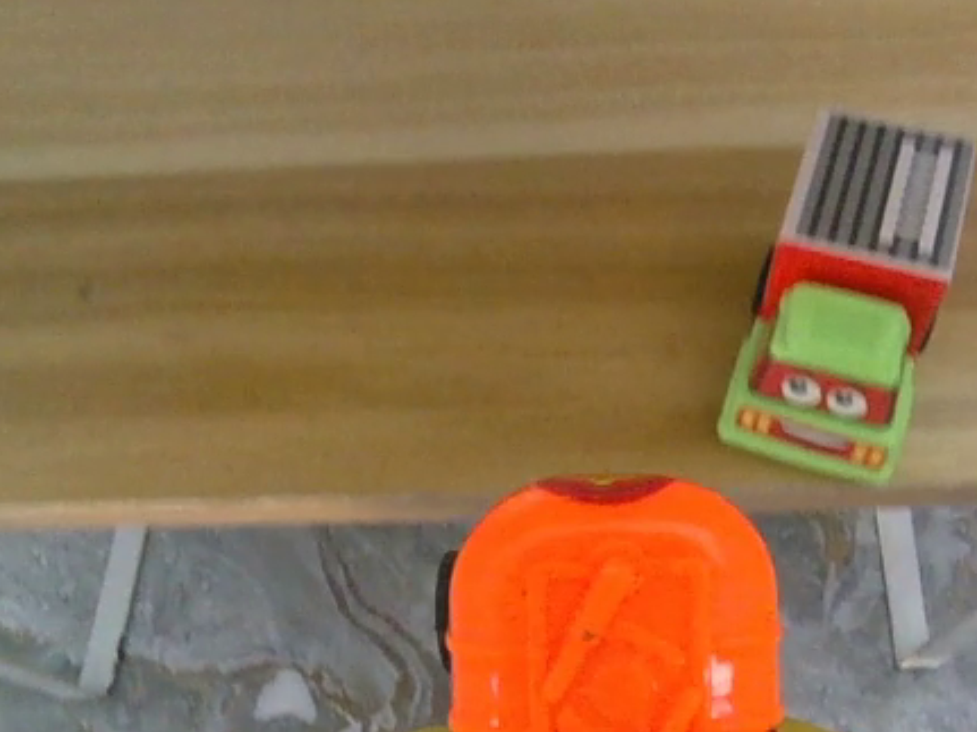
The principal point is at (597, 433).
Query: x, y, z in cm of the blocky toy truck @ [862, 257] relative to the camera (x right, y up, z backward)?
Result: 3.9, 2.6, -13.1
